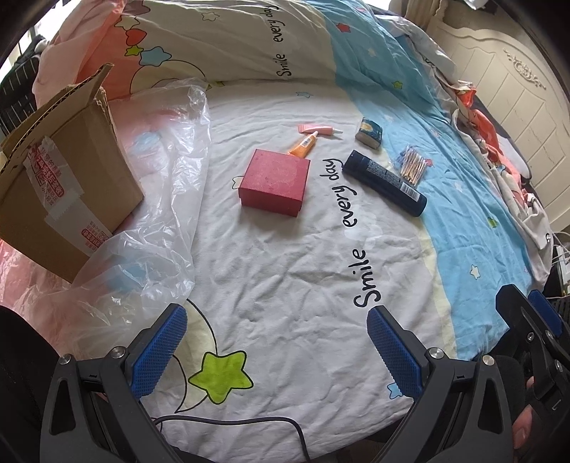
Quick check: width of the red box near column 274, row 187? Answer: 6.8 centimetres
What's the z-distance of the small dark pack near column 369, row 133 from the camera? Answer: 31.5 centimetres
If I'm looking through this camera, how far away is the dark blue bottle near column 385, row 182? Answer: 26.9 centimetres
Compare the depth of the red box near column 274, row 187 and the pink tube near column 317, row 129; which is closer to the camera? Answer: the red box
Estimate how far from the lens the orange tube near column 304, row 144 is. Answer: 29.9 centimetres
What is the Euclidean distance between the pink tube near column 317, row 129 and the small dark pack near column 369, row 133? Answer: 9.0 centimetres
